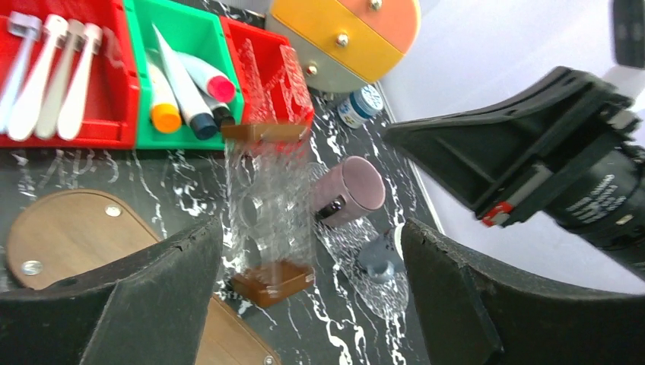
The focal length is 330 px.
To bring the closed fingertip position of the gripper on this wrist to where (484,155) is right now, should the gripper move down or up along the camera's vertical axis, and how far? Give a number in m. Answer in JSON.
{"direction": "up", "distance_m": 0.037}

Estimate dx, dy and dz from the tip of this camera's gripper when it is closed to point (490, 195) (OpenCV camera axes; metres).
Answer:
(0.112, -0.011, 0.057)

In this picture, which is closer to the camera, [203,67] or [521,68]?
[203,67]

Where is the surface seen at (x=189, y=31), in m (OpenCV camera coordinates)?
(-0.171, -0.208, 0.439)

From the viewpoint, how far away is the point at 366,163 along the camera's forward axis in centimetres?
50.2

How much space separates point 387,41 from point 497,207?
1.346 ft

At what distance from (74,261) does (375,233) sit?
1.445 feet

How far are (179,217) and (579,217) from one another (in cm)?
36.9

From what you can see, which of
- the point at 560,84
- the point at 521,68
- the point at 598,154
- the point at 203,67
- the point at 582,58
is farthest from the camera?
the point at 521,68

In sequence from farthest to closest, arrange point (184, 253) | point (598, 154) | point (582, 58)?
1. point (582, 58)
2. point (598, 154)
3. point (184, 253)

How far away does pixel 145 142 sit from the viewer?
0.357m

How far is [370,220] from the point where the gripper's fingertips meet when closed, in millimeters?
455

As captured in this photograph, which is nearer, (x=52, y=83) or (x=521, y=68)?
(x=52, y=83)

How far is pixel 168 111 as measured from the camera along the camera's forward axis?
0.343 metres

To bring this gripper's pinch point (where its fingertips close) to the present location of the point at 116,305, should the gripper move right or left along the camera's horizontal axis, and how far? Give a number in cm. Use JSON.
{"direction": "left", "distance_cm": 4.1}

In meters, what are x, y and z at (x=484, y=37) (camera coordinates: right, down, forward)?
(0.366, -0.323, 0.710)

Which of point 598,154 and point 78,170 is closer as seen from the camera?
point 598,154

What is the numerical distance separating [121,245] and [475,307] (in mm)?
321

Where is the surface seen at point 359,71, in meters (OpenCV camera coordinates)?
(0.076, -0.202, 0.580)

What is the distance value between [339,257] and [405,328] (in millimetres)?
168

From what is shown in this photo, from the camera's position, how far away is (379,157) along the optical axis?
2.302 feet

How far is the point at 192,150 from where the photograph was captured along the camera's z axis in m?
0.426

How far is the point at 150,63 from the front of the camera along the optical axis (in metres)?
0.394

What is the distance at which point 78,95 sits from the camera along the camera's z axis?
0.320 meters

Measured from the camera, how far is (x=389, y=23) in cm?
50.5

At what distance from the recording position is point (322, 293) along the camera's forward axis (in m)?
0.462

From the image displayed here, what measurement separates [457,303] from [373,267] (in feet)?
1.374
